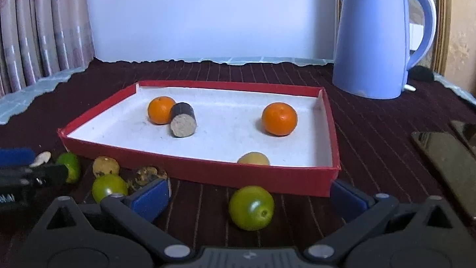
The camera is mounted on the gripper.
Which side of the blue kettle, right or left from the camera's view, can a gripper come in from sideways with no risk of bumping the green fruit at (252, 207)? -> Right
If the camera focused exactly on the green fruit at (252, 207), would the blue kettle be blurred because it lies in front of the focus or behind the focus? -> Behind the focus
A shout from the camera bounces off each object. Which of the green fruit at (252, 207) or the blue kettle sends its echo back quicker? -> The green fruit
To crop the green fruit at (252, 207) out of this picture while leaving the blue kettle in, which edge, right or left, should the crop come from? -> Left
